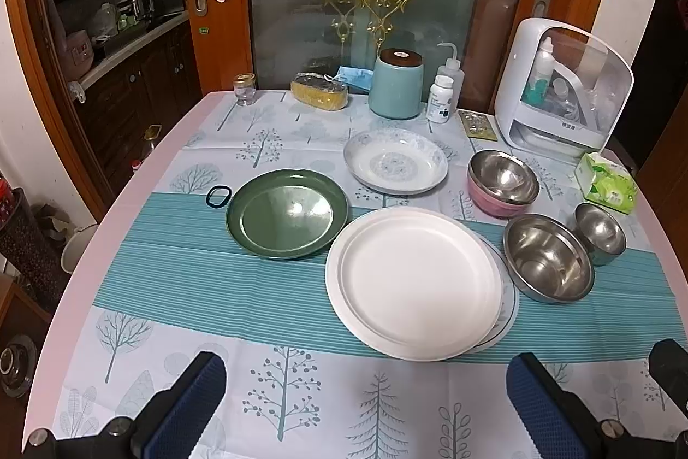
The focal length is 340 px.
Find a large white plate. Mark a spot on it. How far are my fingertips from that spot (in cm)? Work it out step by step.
Where the fingertips would meet: at (362, 348), depth ≈ 13.1 cm
Large white plate: at (411, 281), depth ≈ 42.7 cm
Ahead = object depth - fingertip depth = 42.7 - 13.1 = 29.6 cm
Right of the fingertips ≈ 6.3 cm
Down from the fingertips ≈ -0.8 cm
Straight-line distance = √(ahead² + right² + down²) = √(29.6² + 6.3² + (-0.8)²) = 30.3 cm
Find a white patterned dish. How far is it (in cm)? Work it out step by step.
Location: (393, 160)
Edges: (345, 161), (446, 161)
Apparent span = 446 - 345 = 101 px
True span ≈ 17.4 cm
Depth = focal length · true span / apparent span = 340 · 17.4 / 101 = 58.6 cm
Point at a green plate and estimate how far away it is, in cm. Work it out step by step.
Location: (284, 214)
Edges: (228, 227), (347, 201)
Apparent span = √((347 - 228)² + (227 - 201)²) = 122 px
True span ≈ 17.4 cm
Depth = focal length · true span / apparent span = 340 · 17.4 / 122 = 48.5 cm
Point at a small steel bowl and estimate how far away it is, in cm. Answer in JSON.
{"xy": [548, 263], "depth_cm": 45.4}
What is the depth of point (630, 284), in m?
0.45
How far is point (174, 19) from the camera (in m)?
1.30
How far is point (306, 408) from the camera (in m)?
0.32
